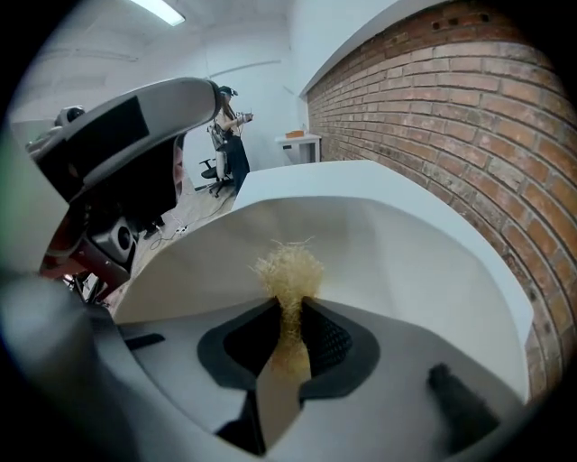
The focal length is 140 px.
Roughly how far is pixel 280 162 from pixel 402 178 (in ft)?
8.24

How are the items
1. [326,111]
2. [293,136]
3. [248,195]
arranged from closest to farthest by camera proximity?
[248,195] → [326,111] → [293,136]

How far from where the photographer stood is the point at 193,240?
0.12 m

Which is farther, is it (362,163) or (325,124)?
(325,124)

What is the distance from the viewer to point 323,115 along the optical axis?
1318mm

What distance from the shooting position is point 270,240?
0.536ft

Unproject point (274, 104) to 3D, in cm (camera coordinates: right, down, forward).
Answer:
(-28.5, -215.2, 180.7)

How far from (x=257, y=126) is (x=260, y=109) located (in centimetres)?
30.6

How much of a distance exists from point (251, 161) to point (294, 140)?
46.93 inches

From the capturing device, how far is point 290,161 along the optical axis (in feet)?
8.32

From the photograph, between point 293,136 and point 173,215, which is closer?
point 293,136

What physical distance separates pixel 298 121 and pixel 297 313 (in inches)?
108.41

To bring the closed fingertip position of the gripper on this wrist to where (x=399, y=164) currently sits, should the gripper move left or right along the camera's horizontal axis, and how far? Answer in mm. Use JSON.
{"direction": "right", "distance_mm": 539}

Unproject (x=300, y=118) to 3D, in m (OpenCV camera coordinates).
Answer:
(0.161, -1.932, 1.950)

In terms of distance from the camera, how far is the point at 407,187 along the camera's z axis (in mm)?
355

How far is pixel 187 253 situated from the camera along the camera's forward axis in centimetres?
12.0

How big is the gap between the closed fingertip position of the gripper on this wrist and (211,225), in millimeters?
99

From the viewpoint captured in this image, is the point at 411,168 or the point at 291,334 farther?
the point at 411,168

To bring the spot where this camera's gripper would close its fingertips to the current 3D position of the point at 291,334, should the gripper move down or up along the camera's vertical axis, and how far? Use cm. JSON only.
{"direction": "down", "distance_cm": 3.3}

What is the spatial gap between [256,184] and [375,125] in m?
0.78

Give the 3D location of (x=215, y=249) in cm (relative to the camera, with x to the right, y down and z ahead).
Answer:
(-8.2, 2.0, 13.7)

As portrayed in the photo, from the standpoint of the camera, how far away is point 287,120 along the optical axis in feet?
6.60

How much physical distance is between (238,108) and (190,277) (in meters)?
2.84

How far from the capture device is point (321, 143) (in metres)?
1.63

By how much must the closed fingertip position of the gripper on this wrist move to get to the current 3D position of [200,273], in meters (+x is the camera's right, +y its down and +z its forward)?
(-0.093, -0.006, 0.023)

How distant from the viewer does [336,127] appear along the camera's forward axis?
1085 millimetres

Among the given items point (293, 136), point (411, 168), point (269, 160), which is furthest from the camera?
point (269, 160)
